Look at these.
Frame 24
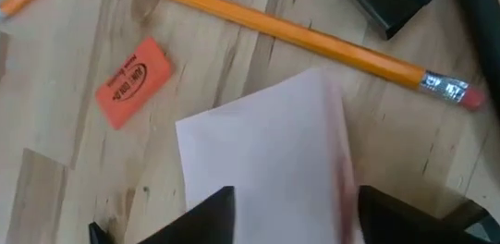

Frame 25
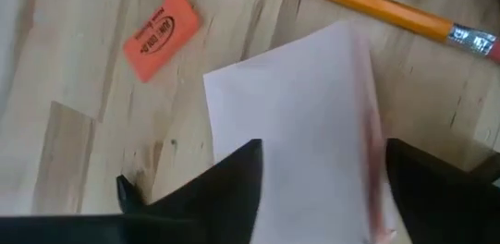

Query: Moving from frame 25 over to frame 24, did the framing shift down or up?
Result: Up.
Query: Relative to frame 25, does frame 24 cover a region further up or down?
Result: Up.
